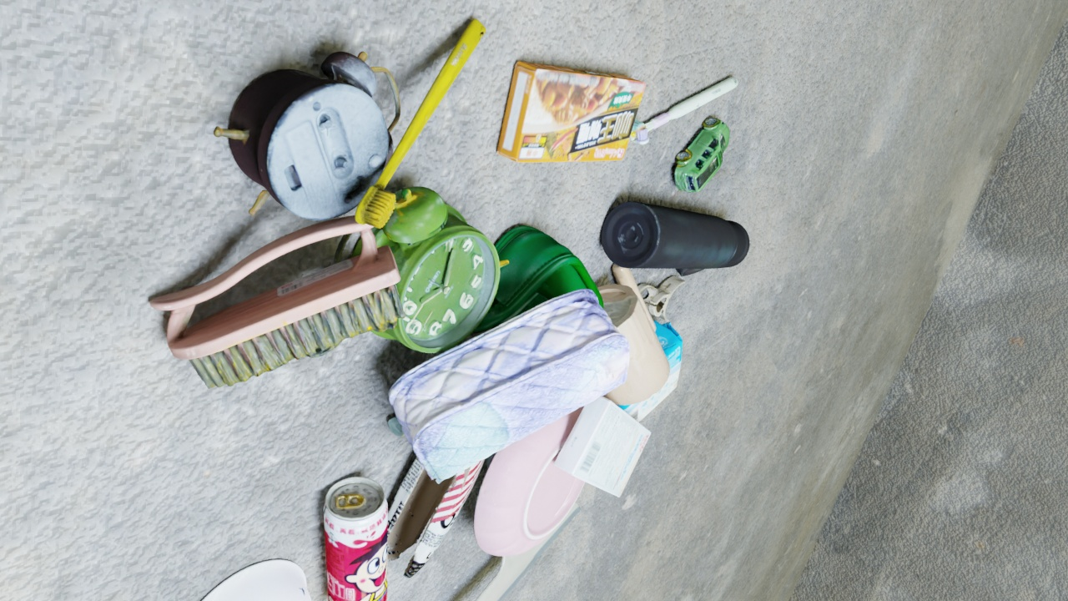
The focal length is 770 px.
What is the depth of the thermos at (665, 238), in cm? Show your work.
Edge pixels: (600, 231), (749, 249)
Physical size across the line of sight: about 16.9 cm
Size in pixels = sqrt((749 - 600)^2 + (249 - 231)^2) = 150 px
Distance from the camera = focal length * physical size / size in pixels = 770 * 16.9 / 150 = 86.8 cm
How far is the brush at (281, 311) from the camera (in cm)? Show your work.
Edge pixels: (168, 344), (395, 259)
Physical size across the line of sight: about 15.0 cm
Size in pixels = sqrt((395 - 168)^2 + (344 - 259)^2) = 242 px
Distance from the camera = focal length * physical size / size in pixels = 770 * 15.0 / 242 = 47.7 cm
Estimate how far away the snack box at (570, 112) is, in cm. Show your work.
Edge pixels: (504, 109), (638, 109)
Physical size across the line of sight: about 11.5 cm
Size in pixels = 638 - 504 = 134 px
Distance from the camera = focal length * physical size / size in pixels = 770 * 11.5 / 134 = 66.1 cm
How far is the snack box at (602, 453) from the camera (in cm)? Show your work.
Edge pixels: (621, 408), (584, 482)
Physical size across the line of sight: about 9.0 cm
Size in pixels = sqrt((621 - 584)^2 + (482 - 408)^2) = 83 px
Distance from the camera = focal length * physical size / size in pixels = 770 * 9.0 / 83 = 83.5 cm
